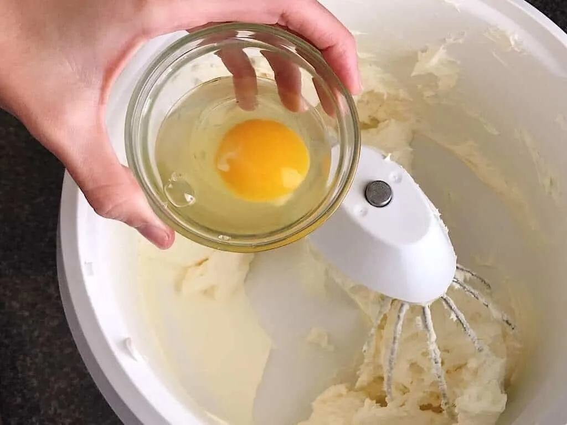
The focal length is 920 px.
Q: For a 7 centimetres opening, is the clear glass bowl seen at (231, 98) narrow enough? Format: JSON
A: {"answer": false}
